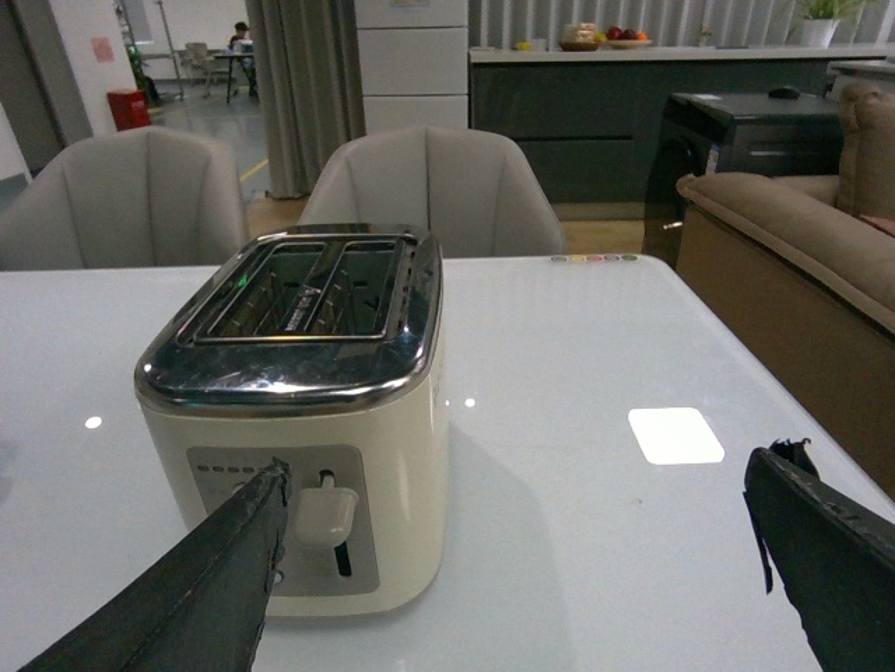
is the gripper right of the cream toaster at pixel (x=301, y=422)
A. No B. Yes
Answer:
B
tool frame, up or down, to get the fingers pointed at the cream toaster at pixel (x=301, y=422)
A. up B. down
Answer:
B
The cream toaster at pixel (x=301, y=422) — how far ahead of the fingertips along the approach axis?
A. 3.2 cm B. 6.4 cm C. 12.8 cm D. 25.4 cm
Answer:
C
